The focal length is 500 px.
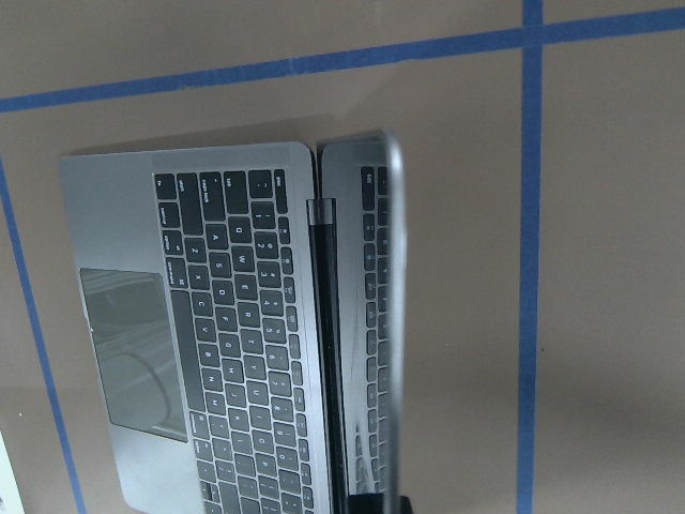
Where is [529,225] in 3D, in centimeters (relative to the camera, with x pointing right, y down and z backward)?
(10.6, -1.9, -28.1)

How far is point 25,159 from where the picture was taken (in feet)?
1.26

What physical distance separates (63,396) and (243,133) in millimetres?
297

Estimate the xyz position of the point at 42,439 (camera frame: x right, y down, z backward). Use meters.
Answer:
(-0.281, 0.169, -0.462)

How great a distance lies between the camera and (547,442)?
0.31 metres

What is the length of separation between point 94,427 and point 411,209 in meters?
0.34

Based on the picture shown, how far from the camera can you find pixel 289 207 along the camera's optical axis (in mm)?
313

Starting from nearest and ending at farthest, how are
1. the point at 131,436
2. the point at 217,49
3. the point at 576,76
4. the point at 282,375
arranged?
the point at 576,76 < the point at 217,49 < the point at 282,375 < the point at 131,436

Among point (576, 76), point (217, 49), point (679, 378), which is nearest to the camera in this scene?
point (576, 76)

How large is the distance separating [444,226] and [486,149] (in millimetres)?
50

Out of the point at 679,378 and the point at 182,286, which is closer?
the point at 679,378

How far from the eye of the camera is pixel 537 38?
25.7 cm

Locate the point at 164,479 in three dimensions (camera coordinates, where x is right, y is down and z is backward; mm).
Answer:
(-150, 185, -416)

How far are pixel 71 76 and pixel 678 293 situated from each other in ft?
1.35

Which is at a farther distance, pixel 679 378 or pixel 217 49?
pixel 217 49

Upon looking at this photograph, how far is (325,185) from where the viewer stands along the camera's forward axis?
30.6 centimetres

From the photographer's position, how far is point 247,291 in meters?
0.34

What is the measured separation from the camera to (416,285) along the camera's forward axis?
310mm

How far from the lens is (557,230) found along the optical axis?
0.908 ft

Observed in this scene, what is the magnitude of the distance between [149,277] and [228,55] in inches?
6.62

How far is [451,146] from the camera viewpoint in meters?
0.28

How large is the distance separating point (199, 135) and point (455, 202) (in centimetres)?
17.4

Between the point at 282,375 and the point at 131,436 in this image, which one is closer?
the point at 282,375
